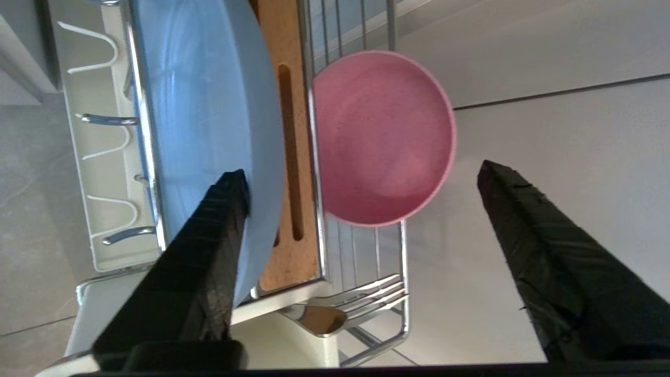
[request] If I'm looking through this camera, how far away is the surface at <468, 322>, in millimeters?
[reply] 366
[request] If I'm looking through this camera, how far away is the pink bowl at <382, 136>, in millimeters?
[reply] 274
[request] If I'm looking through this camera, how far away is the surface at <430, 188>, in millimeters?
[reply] 246
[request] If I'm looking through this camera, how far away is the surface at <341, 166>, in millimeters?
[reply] 291
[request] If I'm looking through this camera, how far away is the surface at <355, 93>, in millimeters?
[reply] 271
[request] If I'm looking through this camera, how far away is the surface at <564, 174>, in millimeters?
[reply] 265
